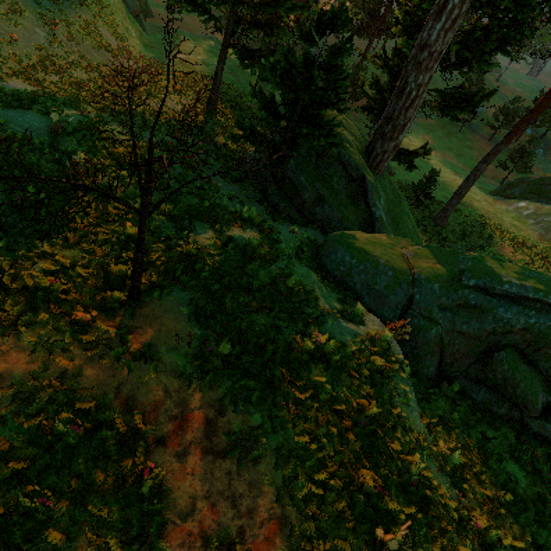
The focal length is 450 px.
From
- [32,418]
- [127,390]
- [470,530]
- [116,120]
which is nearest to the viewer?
[32,418]

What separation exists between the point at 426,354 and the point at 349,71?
11663 millimetres

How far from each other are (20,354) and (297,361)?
519 centimetres

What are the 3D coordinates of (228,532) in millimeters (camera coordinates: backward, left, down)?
(-6955, 712, 3766)

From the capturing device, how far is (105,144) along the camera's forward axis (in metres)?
14.1

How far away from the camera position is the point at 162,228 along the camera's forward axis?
11527mm

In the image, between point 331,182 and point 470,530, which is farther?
point 331,182

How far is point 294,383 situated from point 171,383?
2.51 meters

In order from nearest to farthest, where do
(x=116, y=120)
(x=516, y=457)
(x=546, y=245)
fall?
1. (x=516, y=457)
2. (x=116, y=120)
3. (x=546, y=245)

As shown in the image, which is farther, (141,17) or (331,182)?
(141,17)

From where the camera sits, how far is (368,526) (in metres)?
8.08

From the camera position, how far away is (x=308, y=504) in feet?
25.4

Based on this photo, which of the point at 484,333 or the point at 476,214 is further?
the point at 476,214

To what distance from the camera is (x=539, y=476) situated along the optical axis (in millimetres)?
12336

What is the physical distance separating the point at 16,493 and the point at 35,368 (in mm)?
1745

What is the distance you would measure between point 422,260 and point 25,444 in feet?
40.7

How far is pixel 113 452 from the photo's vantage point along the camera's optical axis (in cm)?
682

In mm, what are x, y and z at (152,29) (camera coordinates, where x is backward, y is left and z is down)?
(-40384, 11880, -23672)

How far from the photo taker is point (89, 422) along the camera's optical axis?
6.94 meters

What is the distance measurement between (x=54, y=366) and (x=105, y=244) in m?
3.67

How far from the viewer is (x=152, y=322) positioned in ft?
28.1

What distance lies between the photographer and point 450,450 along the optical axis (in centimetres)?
1204

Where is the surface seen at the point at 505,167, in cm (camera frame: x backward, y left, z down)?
(-4760, -2445, -1169)
